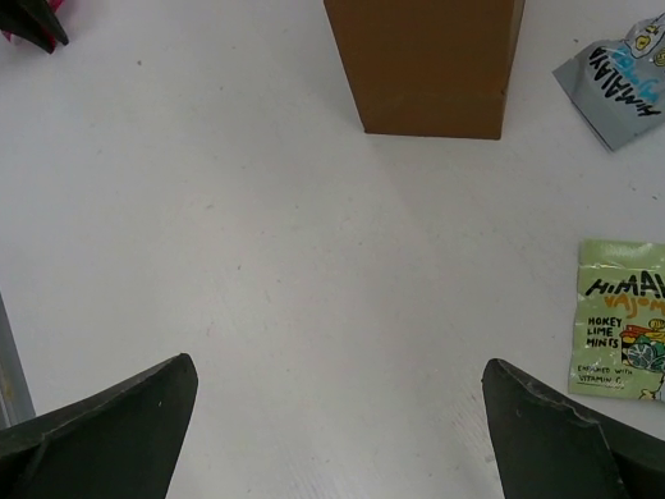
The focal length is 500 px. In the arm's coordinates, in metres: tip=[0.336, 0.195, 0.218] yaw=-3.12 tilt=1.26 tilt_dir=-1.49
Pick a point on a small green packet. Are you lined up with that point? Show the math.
Small green packet: at (654, 300)
Where the gripper would land if lowered straight down: (403, 445)
Offset right in the image ≈ 0.166 m
Offset up in the image ≈ 0.087 m
Image right, in the arm's axes = (cos(yaw), sin(yaw)) = (cos(-3.12), sin(-3.12)) = (-1.000, -0.022)
Image up, in the arm's axes = (-sin(yaw), cos(yaw)) = (0.022, -1.000)
Move = offset right · image right + offset up · image up = 0.166 · (-1.000, -0.022) + 0.087 · (0.022, -1.000) = (-0.164, -0.091) m
New position = tip + move = (0.336, 0.195) + (-0.164, -0.091) = (0.172, 0.104) m
Distance to move = √((-0.164)² + (-0.091)²) = 0.188 m
Lined up (within 0.02 m)? 0.188 ≥ 0.02, so no
